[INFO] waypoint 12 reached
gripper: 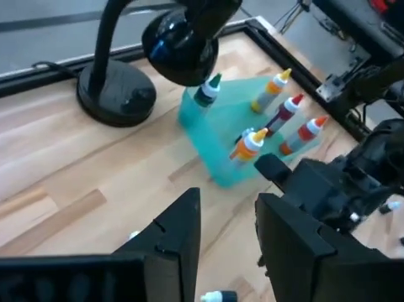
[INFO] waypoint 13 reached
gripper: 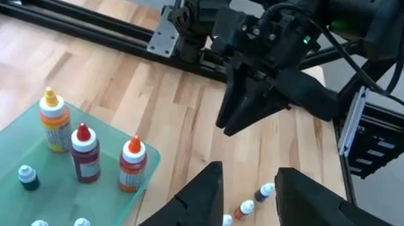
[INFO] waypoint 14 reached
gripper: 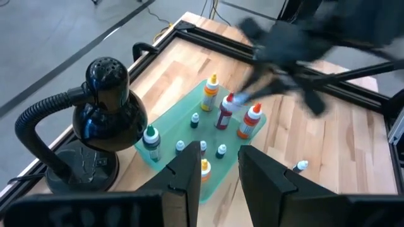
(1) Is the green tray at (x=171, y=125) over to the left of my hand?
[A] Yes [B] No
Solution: [A] Yes
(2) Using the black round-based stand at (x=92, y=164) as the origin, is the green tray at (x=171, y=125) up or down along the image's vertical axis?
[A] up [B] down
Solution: [A] up
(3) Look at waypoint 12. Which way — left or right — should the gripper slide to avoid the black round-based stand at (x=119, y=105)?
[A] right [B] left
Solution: [A] right
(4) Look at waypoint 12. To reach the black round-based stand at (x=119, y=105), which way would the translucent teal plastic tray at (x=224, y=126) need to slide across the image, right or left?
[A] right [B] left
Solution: [B] left
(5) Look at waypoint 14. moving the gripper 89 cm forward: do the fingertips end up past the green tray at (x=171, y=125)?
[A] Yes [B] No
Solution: [A] Yes
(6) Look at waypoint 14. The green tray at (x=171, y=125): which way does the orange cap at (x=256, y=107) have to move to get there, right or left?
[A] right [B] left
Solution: [B] left
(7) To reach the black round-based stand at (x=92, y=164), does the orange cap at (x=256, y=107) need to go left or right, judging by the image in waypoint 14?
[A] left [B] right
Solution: [A] left
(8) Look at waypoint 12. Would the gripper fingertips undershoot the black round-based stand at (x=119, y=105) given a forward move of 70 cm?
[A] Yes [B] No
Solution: [B] No
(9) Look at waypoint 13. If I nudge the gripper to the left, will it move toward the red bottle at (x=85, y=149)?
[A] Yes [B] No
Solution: [A] Yes
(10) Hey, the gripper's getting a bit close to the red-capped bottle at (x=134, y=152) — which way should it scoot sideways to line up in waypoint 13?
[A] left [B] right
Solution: [A] left
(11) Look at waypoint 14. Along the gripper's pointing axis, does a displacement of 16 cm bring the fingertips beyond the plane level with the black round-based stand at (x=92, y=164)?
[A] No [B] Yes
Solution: [A] No
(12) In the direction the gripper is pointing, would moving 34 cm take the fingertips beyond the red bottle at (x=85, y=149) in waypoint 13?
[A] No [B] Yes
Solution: [B] Yes
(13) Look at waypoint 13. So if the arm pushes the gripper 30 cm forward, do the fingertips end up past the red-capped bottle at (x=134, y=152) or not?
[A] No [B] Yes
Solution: [B] Yes
